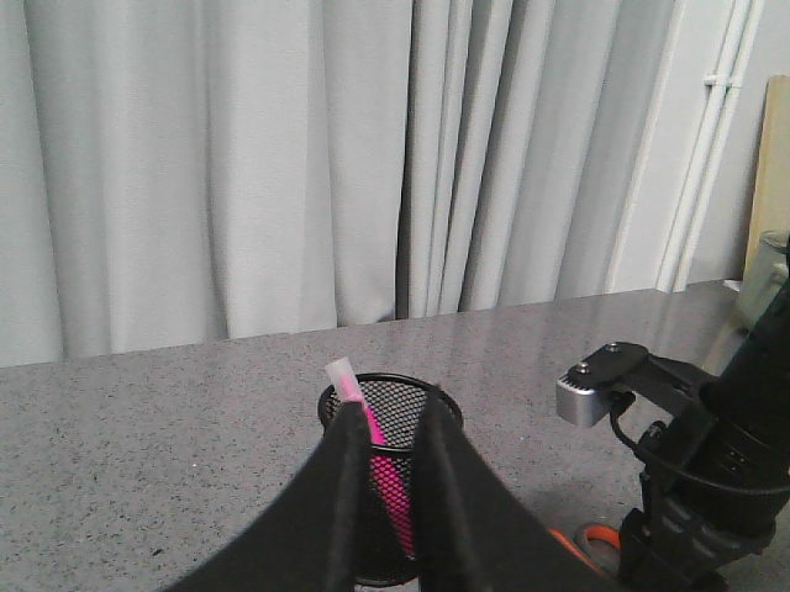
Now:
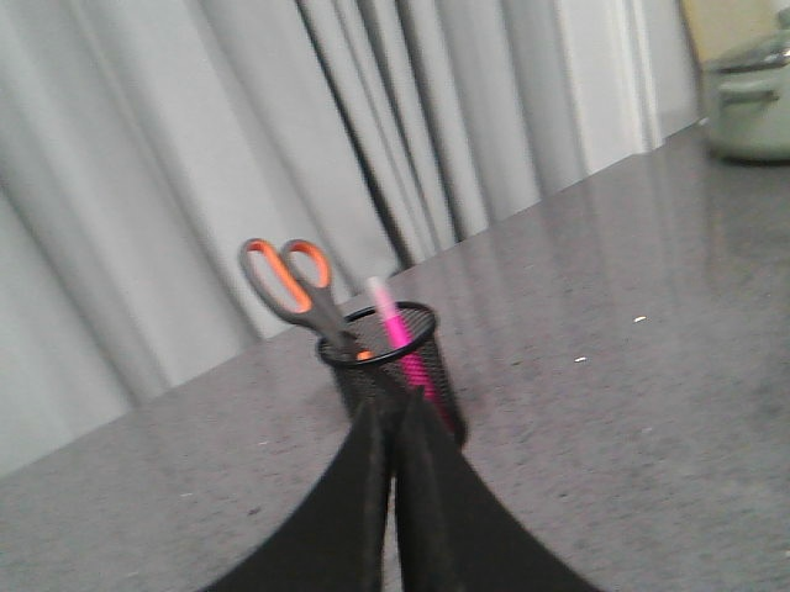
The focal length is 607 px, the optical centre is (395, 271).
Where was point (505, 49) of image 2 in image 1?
[579, 144]
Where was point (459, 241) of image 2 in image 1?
[459, 310]
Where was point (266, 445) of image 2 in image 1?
[195, 470]
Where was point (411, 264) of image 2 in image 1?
[406, 314]
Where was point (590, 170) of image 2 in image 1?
[608, 289]
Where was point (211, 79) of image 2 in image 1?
[292, 54]
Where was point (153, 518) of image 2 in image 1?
[38, 511]
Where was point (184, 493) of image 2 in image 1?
[84, 493]
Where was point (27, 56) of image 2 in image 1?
out of view
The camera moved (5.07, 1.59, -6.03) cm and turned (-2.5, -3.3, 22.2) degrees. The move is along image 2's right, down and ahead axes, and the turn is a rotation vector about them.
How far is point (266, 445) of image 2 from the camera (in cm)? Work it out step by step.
In image 1: (195, 470)
Lens distortion: small
With the camera's turn undone = (195, 470) rotated by (2.5, 3.3, -22.2) degrees = (317, 491)
Parallax in x = 317 - 266 = 51 px
Pixels from centre = 317 - 395 = -78 px
Depth = (focal length × move right - pixels from centre × move ahead) / parallax = (607 × 5.07 - (-78) × (-6.03)) / 51 = (3077.49 - 470.34) / 51 = 2607.15 / 51 = 51.1 cm
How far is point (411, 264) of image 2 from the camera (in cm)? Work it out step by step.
In image 1: (406, 314)
Lens distortion: small
With the camera's turn undone = (406, 314) rotated by (2.5, 3.3, -22.2) degrees = (451, 274)
Parallax in x = 451 - 411 = 40 px
Pixels from centre = 451 - 395 = 56 px
Depth = (focal length × move right - pixels from centre × move ahead) / parallax = (607 × 5.07 - 56 × (-6.03)) / 40 = (3077.49 - (-337.68)) / 40 = 3415.17 / 40 = 85.4 cm
